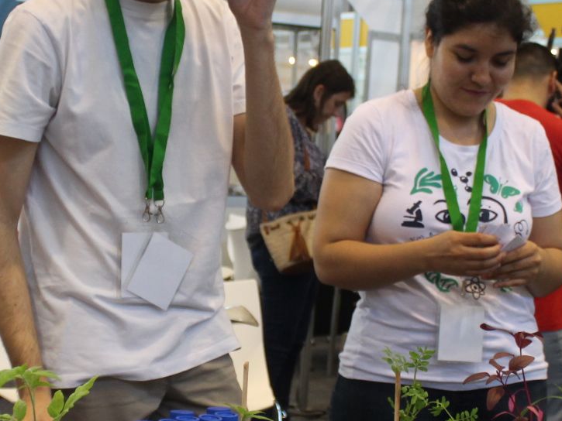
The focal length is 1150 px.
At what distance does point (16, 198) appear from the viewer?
1.54m

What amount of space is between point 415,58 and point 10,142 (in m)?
9.62

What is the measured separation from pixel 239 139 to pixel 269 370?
101 inches

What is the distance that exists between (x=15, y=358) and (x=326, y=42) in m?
4.01

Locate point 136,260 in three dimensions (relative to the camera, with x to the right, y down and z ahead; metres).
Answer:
(-0.20, 0.07, 1.54)

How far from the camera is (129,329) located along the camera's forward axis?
5.08 ft

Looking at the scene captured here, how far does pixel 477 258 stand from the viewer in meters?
1.95

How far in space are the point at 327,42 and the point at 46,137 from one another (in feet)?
12.7

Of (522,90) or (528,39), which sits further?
(528,39)

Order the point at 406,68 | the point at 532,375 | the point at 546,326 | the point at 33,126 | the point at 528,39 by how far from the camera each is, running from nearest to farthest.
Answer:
the point at 33,126, the point at 532,375, the point at 546,326, the point at 528,39, the point at 406,68

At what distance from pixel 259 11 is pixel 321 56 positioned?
3.71 metres

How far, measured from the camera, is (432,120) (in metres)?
2.09

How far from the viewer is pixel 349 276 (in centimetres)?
202

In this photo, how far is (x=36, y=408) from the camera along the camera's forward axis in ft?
4.13

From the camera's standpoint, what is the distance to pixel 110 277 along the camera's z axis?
1550 millimetres

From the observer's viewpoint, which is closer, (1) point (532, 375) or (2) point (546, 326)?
(1) point (532, 375)

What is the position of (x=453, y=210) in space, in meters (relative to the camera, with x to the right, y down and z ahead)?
(0.30, 0.00, 2.05)

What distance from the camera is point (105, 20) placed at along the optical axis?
1581 millimetres

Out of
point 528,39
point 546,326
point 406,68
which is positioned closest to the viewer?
point 546,326

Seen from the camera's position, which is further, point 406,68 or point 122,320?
point 406,68

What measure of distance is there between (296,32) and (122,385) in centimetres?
780

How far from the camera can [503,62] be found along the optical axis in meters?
2.06

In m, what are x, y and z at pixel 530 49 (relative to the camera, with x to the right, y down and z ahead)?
(0.69, -0.45, 3.29)
